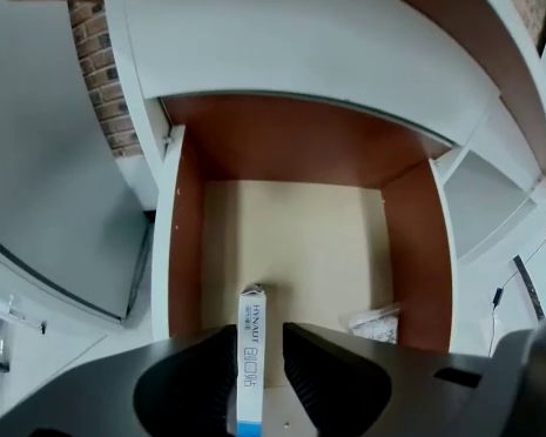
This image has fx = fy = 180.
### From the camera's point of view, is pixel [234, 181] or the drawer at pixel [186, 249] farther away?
pixel [234, 181]

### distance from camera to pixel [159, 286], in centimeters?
10.5

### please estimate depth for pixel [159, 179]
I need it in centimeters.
13.2

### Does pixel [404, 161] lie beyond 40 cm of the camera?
no

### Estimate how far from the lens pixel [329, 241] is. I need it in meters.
0.231

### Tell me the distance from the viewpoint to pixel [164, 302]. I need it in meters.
0.103

